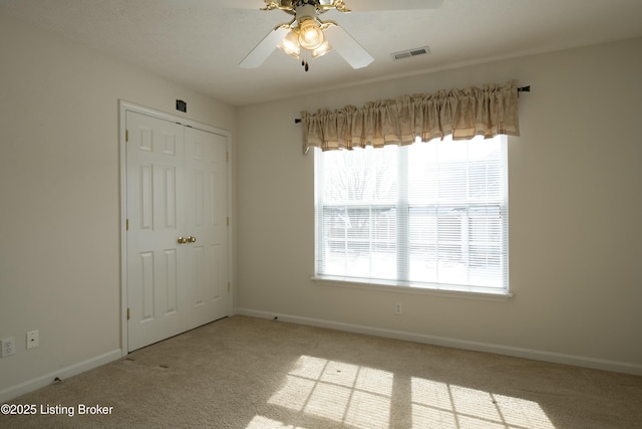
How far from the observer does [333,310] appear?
375cm

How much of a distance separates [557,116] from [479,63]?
2.54ft

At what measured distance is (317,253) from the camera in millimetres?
3877

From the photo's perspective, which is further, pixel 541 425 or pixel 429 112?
pixel 429 112

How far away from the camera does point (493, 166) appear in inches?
123

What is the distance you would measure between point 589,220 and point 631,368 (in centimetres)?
113

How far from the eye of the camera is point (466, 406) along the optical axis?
7.40 ft

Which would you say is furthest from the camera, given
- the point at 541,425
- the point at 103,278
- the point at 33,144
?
the point at 103,278

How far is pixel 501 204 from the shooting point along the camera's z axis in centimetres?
309

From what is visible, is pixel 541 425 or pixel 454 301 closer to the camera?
pixel 541 425

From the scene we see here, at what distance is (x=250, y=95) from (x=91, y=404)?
311 cm

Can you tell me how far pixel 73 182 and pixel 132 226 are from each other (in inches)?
23.7

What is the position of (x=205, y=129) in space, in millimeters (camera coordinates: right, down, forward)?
(-1267, -933, 3891)

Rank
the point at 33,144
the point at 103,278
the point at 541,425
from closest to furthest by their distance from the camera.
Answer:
the point at 541,425, the point at 33,144, the point at 103,278

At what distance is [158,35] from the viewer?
2617mm

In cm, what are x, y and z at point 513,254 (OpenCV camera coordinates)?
(163, 34, 301)

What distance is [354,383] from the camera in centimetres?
256

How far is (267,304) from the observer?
4148mm

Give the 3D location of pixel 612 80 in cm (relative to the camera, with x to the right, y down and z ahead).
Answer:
(222, -102, 271)

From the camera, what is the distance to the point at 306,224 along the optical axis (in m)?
3.90

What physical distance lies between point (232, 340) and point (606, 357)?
3128 mm

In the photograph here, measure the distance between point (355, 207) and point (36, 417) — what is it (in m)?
2.89

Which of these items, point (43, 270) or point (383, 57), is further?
point (383, 57)
